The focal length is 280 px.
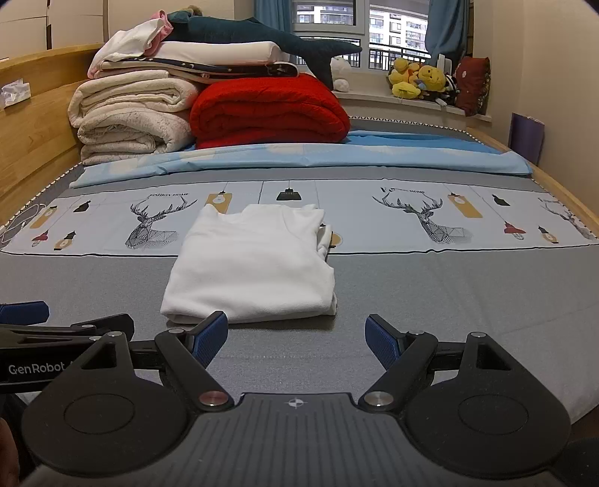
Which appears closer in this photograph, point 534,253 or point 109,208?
point 534,253

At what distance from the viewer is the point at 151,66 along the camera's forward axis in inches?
31.52

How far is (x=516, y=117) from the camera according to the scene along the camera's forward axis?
1017mm

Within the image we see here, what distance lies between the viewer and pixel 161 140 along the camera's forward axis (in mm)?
899

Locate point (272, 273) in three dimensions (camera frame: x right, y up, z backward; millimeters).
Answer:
(-32, -27, -366)

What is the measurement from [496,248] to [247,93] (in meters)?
0.852

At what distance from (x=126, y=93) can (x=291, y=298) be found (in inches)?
42.17

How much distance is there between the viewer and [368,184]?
0.704 m

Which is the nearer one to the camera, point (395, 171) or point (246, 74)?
point (395, 171)

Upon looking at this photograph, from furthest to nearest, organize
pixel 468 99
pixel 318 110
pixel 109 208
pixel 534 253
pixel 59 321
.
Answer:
pixel 468 99
pixel 318 110
pixel 109 208
pixel 534 253
pixel 59 321

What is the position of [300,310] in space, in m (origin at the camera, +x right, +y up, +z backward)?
(0.004, -0.070, -0.335)

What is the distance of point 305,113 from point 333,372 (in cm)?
84.1

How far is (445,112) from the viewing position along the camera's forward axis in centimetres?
128.7

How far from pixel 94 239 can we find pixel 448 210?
83.1cm

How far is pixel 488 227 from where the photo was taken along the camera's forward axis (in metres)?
0.539

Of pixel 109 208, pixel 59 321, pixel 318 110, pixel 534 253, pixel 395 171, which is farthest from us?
pixel 318 110

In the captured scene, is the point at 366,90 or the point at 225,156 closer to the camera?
the point at 225,156

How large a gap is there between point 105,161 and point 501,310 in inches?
53.18

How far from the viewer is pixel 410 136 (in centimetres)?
108.7

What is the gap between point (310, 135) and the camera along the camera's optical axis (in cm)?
94.4

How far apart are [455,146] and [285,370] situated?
114.6 cm

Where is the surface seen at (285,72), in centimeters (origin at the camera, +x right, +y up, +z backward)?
(-4.0, 67.4, -89.2)

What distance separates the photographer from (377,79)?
1.805 meters
